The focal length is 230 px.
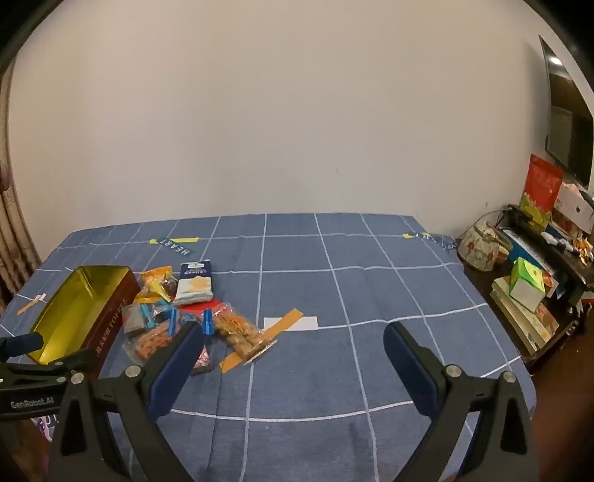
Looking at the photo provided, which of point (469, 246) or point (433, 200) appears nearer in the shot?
point (469, 246)

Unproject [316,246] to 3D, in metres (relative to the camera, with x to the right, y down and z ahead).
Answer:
(0.050, -0.021, 0.471)

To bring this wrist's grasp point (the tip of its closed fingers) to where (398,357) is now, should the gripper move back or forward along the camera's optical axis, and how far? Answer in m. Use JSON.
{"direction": "back", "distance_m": 0.045}

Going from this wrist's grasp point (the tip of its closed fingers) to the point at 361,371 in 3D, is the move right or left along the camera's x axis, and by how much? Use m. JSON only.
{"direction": "right", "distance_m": 0.081}

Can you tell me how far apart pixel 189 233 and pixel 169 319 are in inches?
11.54

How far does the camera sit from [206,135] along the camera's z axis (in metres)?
0.48

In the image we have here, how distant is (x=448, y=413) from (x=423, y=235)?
556 millimetres

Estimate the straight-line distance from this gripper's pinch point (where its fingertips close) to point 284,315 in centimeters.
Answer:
19.6

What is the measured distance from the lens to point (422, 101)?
0.43 m

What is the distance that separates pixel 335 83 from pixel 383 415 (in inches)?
24.56

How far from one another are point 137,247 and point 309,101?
54.3 cm

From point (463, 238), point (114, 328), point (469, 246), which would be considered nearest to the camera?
point (114, 328)

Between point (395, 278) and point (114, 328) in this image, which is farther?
point (395, 278)

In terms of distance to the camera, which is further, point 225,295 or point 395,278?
point 395,278

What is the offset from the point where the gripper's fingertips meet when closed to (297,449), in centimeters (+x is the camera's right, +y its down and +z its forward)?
(0.3, 15.3, 3.5)

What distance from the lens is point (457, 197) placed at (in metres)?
0.58

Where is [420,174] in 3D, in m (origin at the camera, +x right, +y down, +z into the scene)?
(0.361, -0.231, 0.542)

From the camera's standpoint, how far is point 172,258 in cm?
43.5

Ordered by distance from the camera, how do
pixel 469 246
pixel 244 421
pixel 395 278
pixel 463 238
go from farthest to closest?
pixel 463 238 → pixel 469 246 → pixel 395 278 → pixel 244 421

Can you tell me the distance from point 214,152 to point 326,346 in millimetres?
496

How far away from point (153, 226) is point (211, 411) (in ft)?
1.77

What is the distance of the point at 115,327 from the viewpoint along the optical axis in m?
0.26

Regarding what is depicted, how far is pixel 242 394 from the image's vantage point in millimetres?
216

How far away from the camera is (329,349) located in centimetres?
26.9

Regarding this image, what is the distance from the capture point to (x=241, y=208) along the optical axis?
587 millimetres

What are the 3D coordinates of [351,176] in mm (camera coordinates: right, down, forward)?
(152, -206, 549)

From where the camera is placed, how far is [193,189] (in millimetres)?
549
